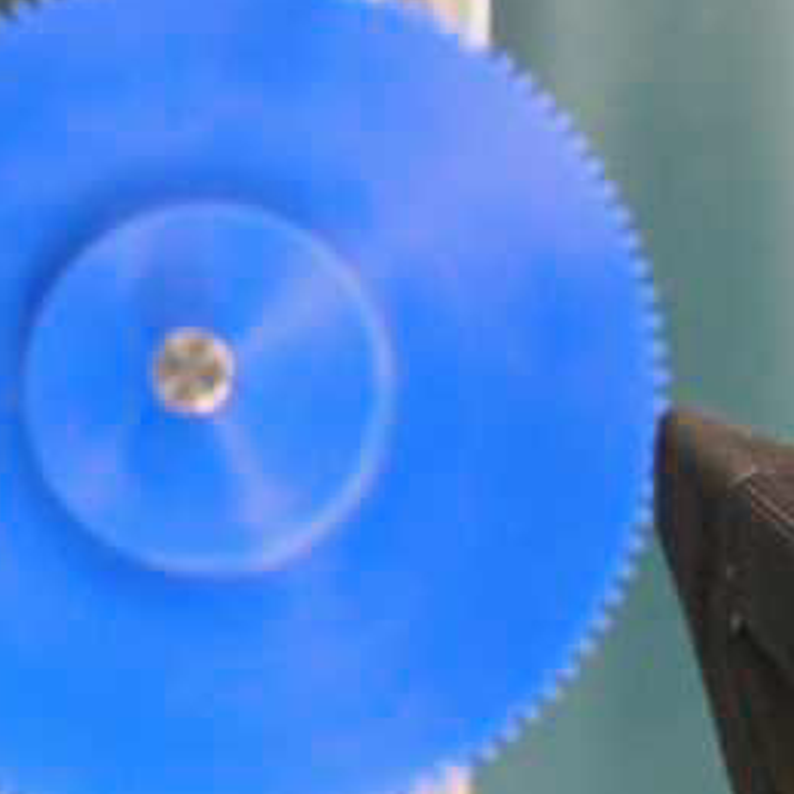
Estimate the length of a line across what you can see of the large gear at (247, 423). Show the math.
True size: about 14.8 cm
Edges: (14, 6), (443, 773)
Apparent size = sqrt((443 - 14)^2 + (773 - 6)^2) = 879 px
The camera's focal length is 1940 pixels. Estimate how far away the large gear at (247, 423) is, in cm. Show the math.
Distance = focal length * true size / apparent size = 1940 * 14.8 / 879 = 32.7 cm
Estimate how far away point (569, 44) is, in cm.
38.5
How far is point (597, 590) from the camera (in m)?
0.320
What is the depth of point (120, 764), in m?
0.316
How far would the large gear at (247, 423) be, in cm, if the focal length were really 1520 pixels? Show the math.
Distance = focal length * true size / apparent size = 1520 * 14.8 / 879 = 25.6 cm
